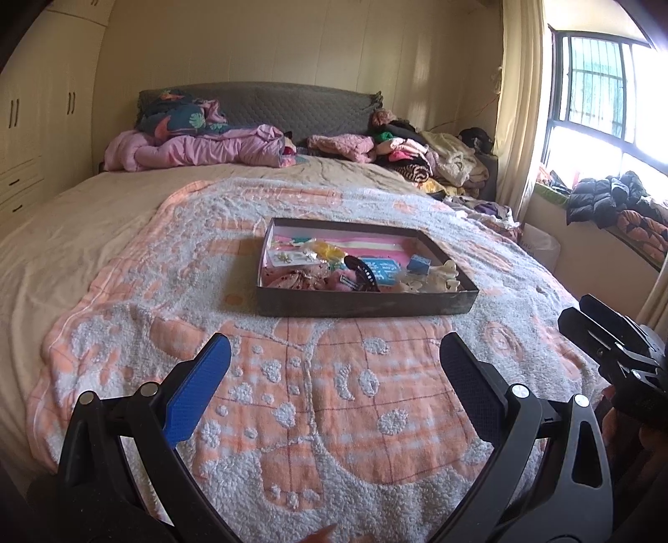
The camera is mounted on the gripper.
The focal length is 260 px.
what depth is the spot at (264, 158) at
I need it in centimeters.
118.6 centimeters

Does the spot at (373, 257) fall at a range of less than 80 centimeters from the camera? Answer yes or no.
yes

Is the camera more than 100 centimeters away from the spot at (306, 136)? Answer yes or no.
yes

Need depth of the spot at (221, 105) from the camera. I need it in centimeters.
165.3 centimeters

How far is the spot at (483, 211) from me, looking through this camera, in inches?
54.4 inches

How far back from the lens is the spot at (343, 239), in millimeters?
492 millimeters

